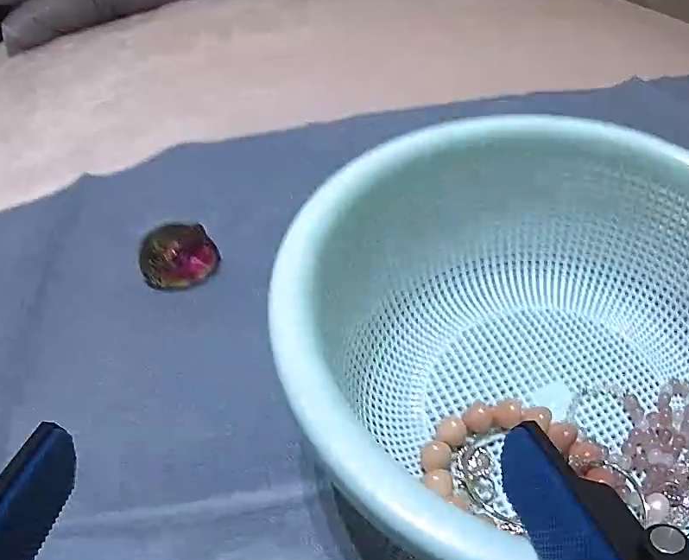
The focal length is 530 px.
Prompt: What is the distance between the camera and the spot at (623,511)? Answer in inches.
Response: From the look of it, the spot at (623,511) is 3.0 inches from the camera.

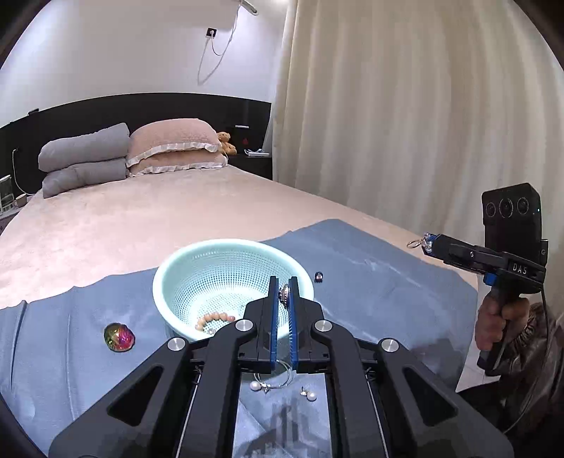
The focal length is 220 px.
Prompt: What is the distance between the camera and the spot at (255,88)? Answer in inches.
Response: From the look of it, the spot at (255,88) is 69.0 inches from the camera.

